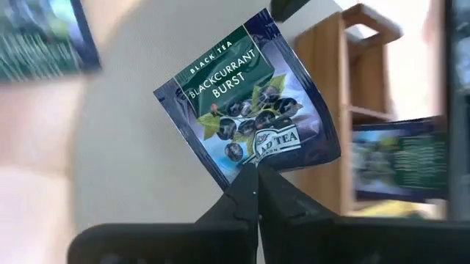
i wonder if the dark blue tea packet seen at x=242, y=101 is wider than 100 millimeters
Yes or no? no
